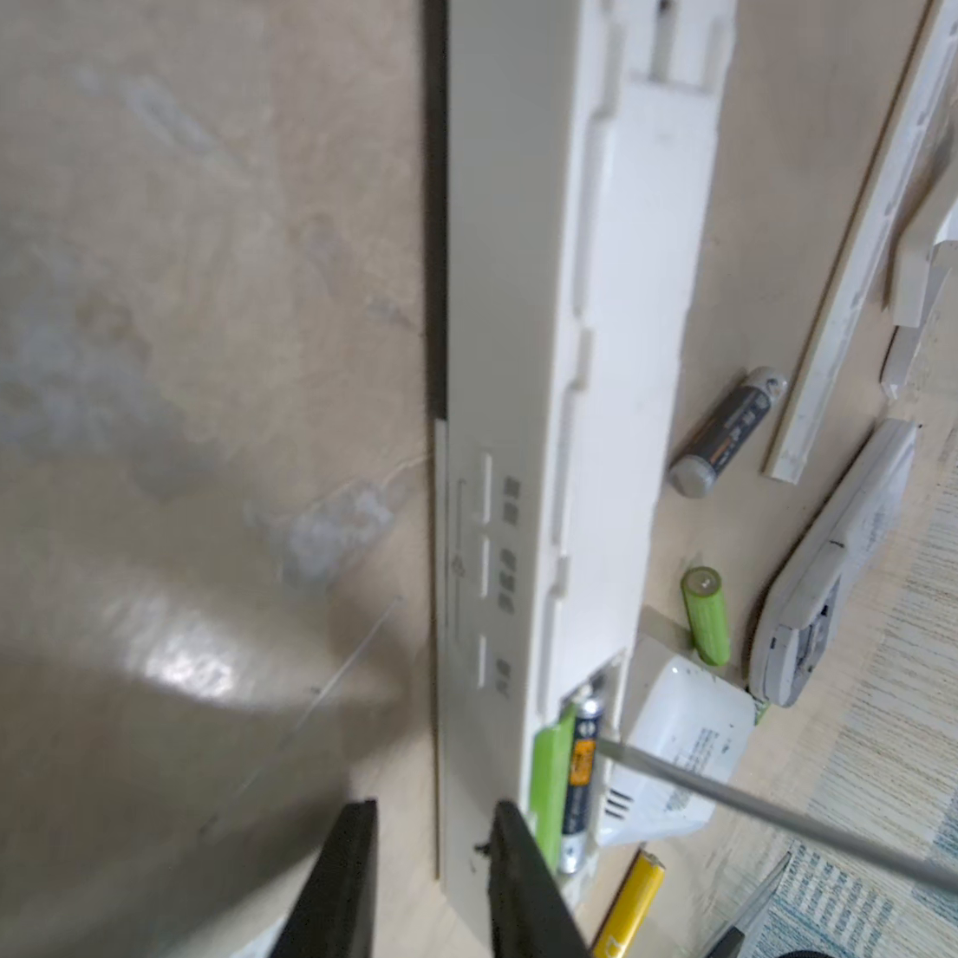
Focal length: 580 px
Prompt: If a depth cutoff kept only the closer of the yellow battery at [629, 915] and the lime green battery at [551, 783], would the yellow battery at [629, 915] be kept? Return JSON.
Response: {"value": "no"}

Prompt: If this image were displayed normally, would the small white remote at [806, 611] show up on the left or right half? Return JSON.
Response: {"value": "right"}

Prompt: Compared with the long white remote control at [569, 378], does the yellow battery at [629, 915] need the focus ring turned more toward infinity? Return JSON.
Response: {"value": "yes"}

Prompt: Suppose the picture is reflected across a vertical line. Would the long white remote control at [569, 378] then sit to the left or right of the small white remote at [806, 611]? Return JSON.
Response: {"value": "right"}

